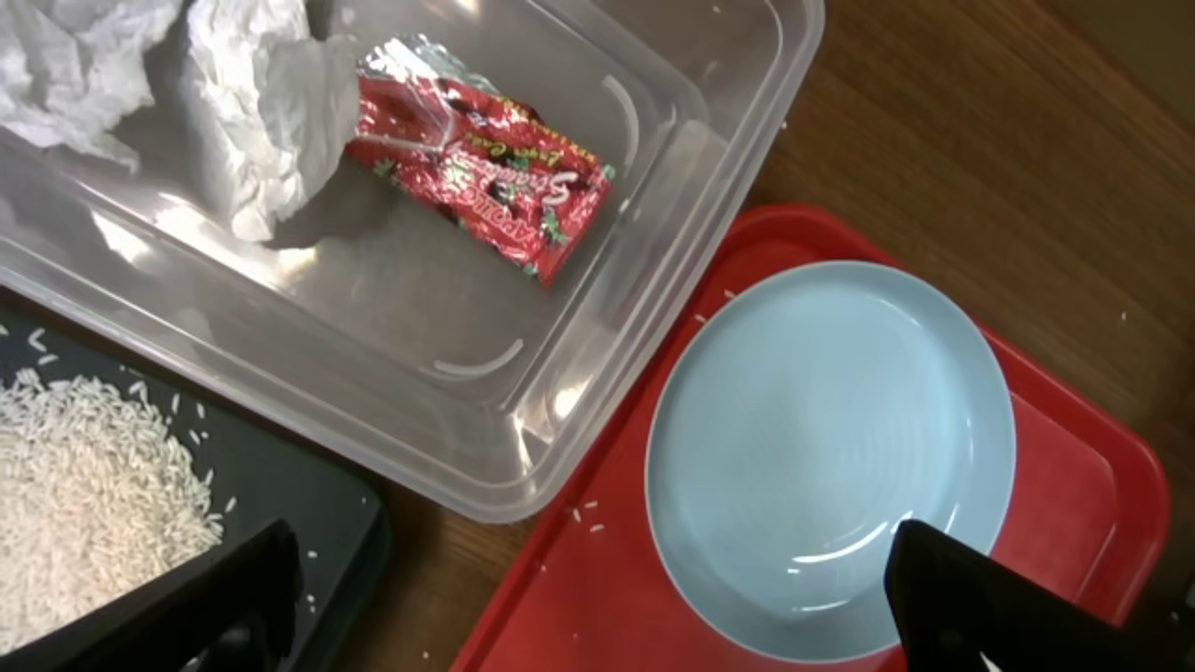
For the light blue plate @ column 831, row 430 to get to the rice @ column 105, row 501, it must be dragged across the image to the left.
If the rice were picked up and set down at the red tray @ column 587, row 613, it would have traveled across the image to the right.
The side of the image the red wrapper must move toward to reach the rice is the left.
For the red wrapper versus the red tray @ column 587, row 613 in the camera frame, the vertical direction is up.
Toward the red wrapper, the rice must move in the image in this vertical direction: up.
